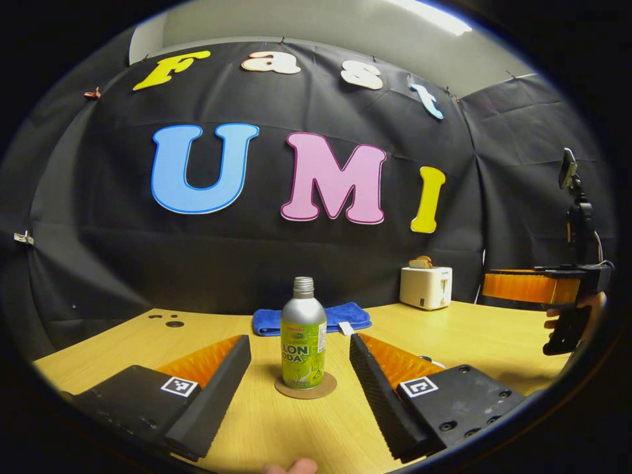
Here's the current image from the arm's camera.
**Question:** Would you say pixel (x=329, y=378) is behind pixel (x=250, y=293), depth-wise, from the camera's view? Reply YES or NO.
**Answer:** NO

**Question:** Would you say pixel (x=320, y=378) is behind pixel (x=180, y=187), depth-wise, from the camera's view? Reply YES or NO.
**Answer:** NO

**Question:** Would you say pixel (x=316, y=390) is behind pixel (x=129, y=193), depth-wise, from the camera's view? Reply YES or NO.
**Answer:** NO

